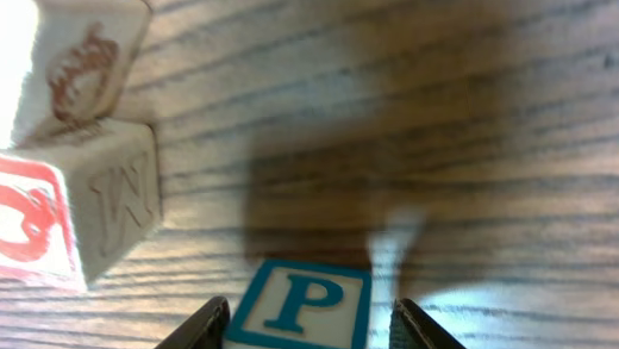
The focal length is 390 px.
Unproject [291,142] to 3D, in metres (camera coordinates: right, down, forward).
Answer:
(-0.004, -0.008, 0.093)

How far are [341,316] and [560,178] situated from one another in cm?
5.6

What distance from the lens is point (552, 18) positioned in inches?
2.84

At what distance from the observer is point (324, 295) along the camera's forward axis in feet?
0.294

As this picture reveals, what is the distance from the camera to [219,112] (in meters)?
0.093

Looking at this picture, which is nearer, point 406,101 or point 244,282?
point 406,101

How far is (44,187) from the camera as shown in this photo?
74 millimetres

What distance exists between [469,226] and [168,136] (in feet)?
0.254

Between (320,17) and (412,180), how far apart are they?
4.1 cm

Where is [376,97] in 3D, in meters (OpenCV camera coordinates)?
(0.015, -0.017, 0.084)

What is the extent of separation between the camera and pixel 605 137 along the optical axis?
0.078 m

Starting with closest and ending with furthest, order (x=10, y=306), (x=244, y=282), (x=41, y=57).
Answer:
(x=41, y=57)
(x=244, y=282)
(x=10, y=306)

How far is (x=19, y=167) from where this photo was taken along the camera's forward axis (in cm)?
7.3

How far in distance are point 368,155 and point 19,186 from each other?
0.072m

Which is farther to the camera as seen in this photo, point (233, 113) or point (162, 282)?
point (162, 282)

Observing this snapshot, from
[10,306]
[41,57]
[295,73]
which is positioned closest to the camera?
[41,57]

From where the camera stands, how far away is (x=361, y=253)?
0.100 metres

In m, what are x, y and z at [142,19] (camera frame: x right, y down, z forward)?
(-0.037, -0.035, 0.086)

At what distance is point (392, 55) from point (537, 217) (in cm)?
4.9

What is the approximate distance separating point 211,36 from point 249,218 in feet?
0.152

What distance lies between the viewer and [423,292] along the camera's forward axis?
0.329 ft

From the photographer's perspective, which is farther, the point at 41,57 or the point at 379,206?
the point at 379,206

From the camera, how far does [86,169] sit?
7.6 centimetres
